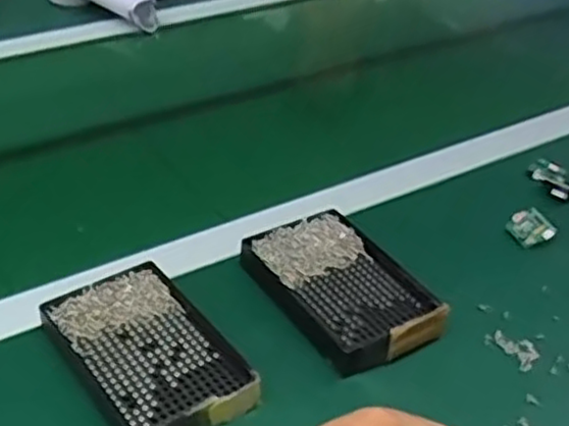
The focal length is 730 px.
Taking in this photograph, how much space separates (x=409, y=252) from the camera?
562 millimetres

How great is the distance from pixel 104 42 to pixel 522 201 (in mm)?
566

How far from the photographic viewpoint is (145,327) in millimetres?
486

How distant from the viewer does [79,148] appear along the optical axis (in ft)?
2.149

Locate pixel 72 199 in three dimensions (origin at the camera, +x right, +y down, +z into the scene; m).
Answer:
(-0.177, -0.011, 0.607)

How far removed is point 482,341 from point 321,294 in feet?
0.389

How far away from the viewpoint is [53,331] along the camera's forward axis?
18.65 inches

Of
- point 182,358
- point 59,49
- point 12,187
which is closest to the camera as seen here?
point 182,358

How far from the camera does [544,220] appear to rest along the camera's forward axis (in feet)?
2.025

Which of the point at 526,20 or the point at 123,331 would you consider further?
the point at 526,20

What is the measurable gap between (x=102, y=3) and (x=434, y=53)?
0.441 metres

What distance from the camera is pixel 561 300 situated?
55.6 cm

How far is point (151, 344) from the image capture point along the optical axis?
1.563 ft

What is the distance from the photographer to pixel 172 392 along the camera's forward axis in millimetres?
445

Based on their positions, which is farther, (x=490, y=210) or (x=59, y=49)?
(x=59, y=49)

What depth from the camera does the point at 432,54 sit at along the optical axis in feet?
3.324

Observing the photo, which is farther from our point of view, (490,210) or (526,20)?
(526,20)

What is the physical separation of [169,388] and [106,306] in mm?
83

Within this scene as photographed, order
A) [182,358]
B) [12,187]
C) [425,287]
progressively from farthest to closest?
[12,187] > [425,287] > [182,358]

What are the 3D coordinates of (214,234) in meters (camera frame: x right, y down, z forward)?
(-0.057, 0.018, 0.595)

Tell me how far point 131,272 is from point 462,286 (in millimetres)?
248

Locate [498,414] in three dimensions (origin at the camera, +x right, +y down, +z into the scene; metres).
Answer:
(0.137, 0.129, 0.464)

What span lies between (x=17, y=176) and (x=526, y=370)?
1.407 ft
